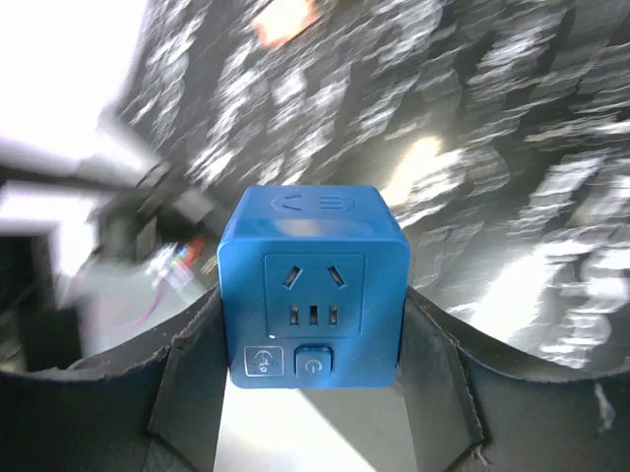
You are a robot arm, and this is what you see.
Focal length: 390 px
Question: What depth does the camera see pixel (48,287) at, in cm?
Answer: 22.8 cm

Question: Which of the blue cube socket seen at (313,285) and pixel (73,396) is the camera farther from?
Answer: the blue cube socket seen at (313,285)

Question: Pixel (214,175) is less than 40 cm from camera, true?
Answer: no

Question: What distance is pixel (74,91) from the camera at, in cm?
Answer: 66.0 cm

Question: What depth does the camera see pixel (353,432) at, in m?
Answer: 0.472 m

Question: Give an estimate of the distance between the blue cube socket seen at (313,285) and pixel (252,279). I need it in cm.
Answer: 1.9 cm

